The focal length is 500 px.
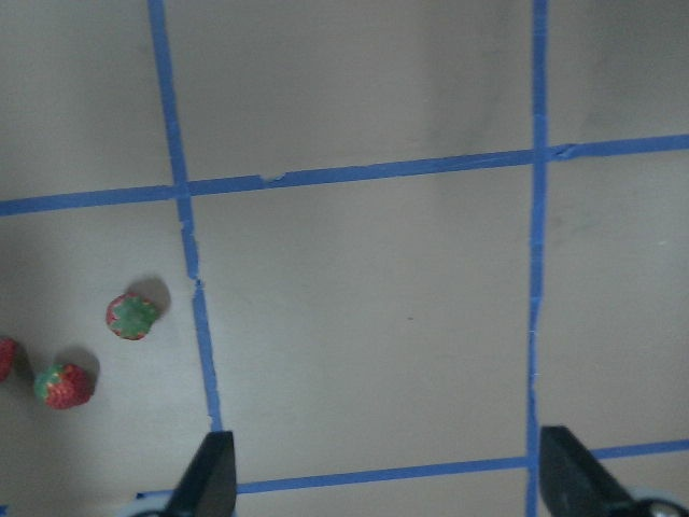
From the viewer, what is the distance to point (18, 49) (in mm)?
312

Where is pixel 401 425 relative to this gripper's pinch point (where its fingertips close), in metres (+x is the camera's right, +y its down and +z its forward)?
(0.030, 0.071, 0.228)

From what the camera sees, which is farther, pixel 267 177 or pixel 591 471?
pixel 267 177

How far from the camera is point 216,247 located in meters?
0.348

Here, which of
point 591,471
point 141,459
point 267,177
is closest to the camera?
point 591,471

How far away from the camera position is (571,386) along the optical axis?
1.262 ft

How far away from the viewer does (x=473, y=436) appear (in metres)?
0.393

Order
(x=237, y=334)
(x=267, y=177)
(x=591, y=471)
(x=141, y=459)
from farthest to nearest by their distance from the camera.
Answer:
(x=141, y=459) > (x=237, y=334) > (x=267, y=177) > (x=591, y=471)

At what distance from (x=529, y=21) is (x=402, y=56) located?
8.4 cm

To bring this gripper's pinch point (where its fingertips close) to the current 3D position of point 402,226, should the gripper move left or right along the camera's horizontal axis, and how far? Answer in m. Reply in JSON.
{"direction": "right", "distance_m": 0.027}

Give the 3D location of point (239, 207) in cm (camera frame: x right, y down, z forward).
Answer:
(-7.3, -3.6, 34.2)

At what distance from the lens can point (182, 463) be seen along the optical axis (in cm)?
39.0

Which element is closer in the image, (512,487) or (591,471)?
(591,471)

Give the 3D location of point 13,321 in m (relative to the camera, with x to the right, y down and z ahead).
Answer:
(-0.238, 0.044, 0.357)

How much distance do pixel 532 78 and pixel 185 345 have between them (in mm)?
303

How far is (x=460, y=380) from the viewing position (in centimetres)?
38.1

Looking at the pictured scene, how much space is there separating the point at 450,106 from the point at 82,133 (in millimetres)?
242

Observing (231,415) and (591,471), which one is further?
(231,415)

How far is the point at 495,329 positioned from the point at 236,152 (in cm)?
22.4

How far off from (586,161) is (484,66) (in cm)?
9.6

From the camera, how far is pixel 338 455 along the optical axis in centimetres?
39.3

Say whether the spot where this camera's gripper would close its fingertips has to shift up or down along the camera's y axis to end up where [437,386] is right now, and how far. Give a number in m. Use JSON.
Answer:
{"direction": "down", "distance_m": 0.038}

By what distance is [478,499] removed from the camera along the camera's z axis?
40.8cm

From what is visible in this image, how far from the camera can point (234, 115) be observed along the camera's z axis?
32.7cm

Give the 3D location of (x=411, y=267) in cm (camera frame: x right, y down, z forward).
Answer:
(4.7, 0.5, 35.7)

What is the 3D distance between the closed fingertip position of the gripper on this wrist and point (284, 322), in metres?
0.212

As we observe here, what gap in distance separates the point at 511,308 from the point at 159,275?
254 millimetres
